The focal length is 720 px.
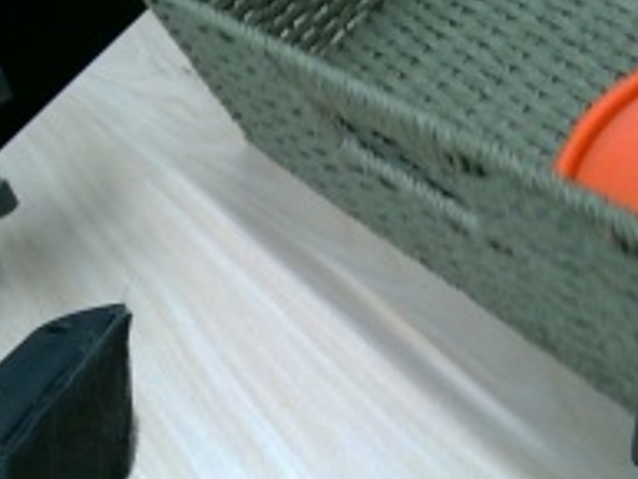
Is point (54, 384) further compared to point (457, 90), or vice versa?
point (457, 90)

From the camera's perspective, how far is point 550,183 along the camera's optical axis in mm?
179

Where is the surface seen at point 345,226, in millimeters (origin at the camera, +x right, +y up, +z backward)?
(14, 6, -370)

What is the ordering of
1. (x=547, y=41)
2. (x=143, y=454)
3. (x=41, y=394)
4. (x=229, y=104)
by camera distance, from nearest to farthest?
(x=41, y=394) < (x=143, y=454) < (x=547, y=41) < (x=229, y=104)

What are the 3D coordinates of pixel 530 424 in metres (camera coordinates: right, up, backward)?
(0.080, -0.070, -0.267)

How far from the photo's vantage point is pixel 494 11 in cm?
40.6

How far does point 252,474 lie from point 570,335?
151 mm

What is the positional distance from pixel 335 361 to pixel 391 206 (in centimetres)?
7.7

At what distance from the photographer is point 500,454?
26.6cm

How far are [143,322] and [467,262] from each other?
20.4 centimetres

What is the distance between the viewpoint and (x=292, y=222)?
391mm

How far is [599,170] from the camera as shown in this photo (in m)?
0.297

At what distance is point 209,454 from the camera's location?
1.074 ft

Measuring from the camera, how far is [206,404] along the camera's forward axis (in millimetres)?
345

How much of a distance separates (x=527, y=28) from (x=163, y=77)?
10.77 inches

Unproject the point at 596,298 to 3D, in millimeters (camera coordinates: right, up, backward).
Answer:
(79, -17, -204)

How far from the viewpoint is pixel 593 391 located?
26.4 centimetres

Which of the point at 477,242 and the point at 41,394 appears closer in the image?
the point at 41,394

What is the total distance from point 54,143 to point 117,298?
7.82 inches

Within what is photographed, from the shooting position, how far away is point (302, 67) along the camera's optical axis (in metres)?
0.258

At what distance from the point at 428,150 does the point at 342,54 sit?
0.241 m

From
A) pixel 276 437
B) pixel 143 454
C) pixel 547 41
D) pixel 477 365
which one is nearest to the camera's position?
pixel 477 365
